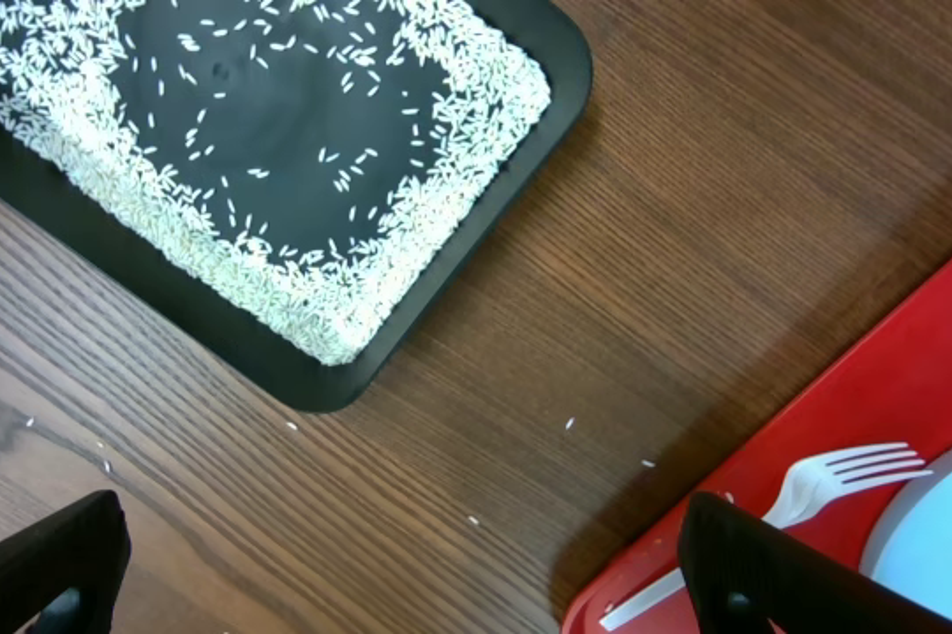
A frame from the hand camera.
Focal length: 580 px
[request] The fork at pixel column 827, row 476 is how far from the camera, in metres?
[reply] Along the camera's viewing axis, the fork at pixel column 827, row 476 is 0.267 m out.
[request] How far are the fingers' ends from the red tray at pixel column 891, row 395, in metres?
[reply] The distance from the fingertips to the red tray at pixel column 891, row 395 is 0.274 m.
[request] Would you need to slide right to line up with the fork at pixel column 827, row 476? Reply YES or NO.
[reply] YES.
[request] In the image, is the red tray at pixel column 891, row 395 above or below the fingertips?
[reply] The red tray at pixel column 891, row 395 appears above the fingertips in the image.
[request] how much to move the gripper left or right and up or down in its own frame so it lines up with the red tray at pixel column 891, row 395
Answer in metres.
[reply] The alignment correction needed for the red tray at pixel column 891, row 395 in gripper coordinates is 0.220 m right and 0.073 m down.
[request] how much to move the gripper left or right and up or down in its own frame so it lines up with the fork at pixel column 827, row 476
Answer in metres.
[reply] In the gripper's own frame, pointing the fingers straight at the fork at pixel column 827, row 476 calls for a shift of 0.198 m right and 0.112 m down.
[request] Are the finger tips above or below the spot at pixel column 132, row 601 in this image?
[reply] The finger tips appear above the spot at pixel column 132, row 601 in the image.
